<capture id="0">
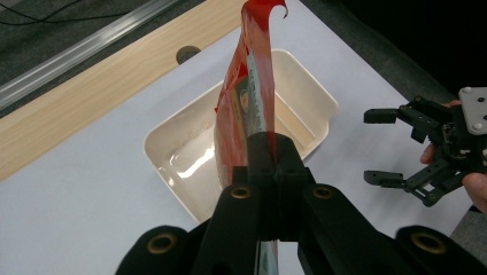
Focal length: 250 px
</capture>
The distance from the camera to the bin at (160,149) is 329 mm.
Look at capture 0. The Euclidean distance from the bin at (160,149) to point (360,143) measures 322 mm.
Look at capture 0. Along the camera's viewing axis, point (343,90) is 449 mm out.
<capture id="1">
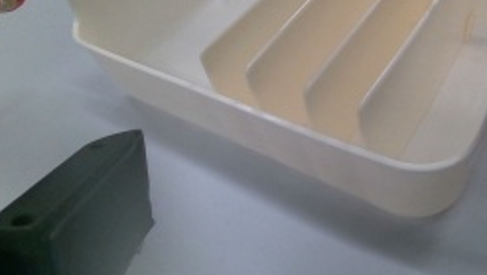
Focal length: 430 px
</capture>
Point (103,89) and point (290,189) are 152 mm apart.
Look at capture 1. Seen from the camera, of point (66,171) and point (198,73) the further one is point (198,73).
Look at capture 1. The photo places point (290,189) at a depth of 202 mm.
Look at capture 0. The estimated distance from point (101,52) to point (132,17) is 212 mm.
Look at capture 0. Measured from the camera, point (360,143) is 422 mm away.
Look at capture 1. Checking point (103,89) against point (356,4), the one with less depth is point (356,4).
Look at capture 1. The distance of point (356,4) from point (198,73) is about 107 mm.
